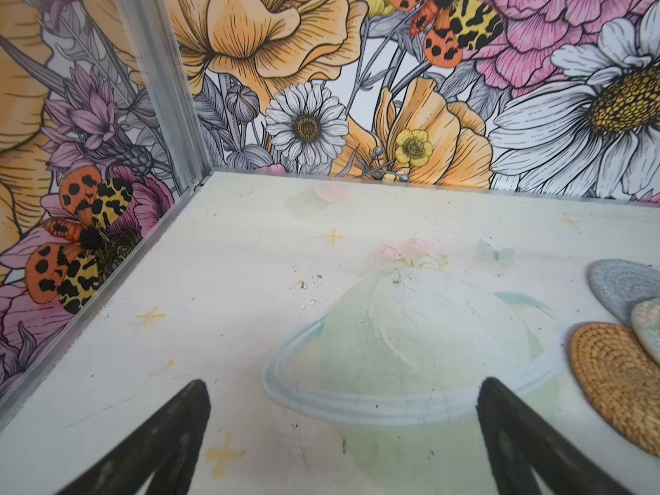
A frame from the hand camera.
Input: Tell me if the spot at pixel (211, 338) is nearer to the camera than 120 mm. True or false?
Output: false
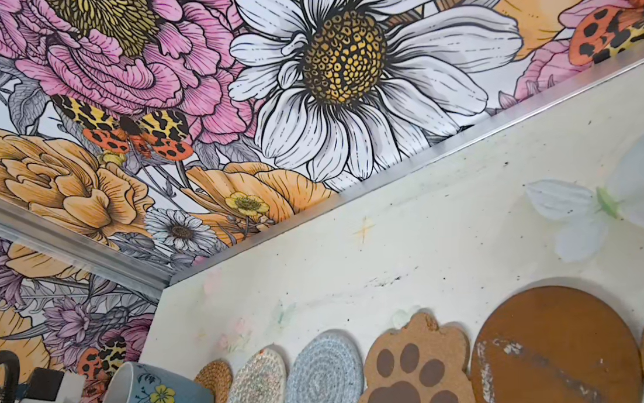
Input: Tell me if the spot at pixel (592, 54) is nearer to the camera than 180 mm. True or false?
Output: false
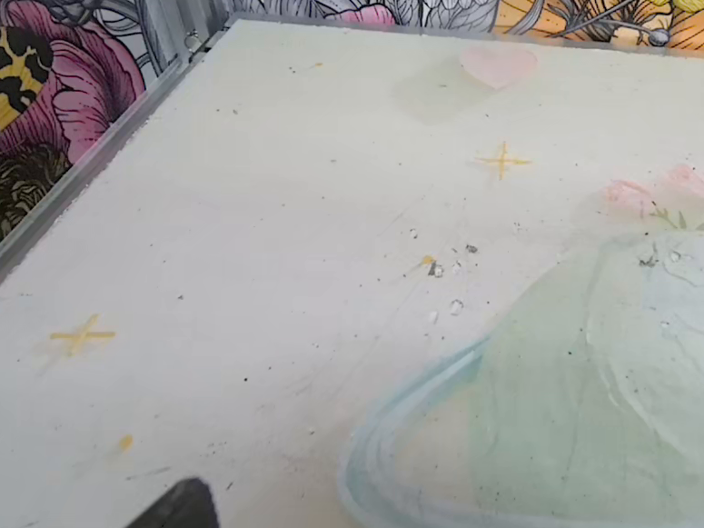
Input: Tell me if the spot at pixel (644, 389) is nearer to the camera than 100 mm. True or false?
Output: false
